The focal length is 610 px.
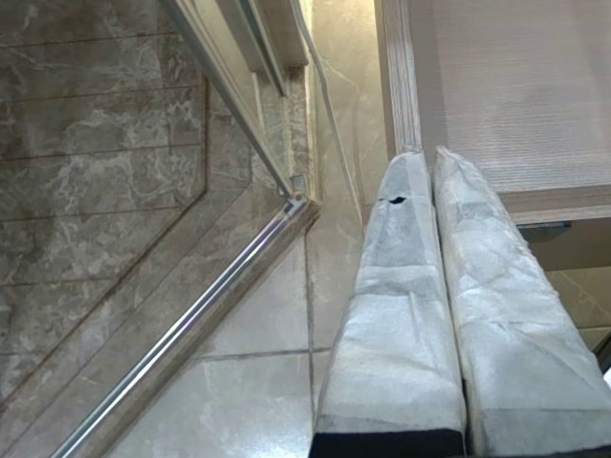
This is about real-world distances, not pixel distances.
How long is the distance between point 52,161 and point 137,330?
0.646 ft

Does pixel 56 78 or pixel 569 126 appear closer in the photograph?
pixel 569 126

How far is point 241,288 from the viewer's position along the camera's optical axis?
58.2 centimetres

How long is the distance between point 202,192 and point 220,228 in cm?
4.5

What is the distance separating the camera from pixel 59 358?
58.0 centimetres

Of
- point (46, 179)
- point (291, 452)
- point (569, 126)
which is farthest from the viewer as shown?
point (46, 179)

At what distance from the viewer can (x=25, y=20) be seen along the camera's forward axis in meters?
0.667

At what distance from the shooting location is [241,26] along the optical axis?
451mm

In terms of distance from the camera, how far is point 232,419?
1.858 feet

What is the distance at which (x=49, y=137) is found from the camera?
63.4 cm

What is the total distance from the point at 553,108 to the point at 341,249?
268 millimetres

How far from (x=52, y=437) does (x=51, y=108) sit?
1.055 ft

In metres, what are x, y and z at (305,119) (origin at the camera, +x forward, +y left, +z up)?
(0.611, 0.003, 0.110)

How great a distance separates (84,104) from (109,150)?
5.9 cm

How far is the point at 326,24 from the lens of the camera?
66.1 cm

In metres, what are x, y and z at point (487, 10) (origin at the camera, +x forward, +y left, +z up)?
(0.413, -0.128, 0.157)

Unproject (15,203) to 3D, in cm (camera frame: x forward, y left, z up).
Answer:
(61.9, 28.6, 2.5)

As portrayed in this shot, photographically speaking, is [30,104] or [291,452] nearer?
[291,452]

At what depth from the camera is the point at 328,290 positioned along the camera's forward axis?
592mm

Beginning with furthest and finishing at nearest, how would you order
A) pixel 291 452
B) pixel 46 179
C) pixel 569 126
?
1. pixel 46 179
2. pixel 291 452
3. pixel 569 126

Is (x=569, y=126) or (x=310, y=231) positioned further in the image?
(x=310, y=231)

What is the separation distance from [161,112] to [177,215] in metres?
0.113

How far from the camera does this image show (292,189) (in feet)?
1.895
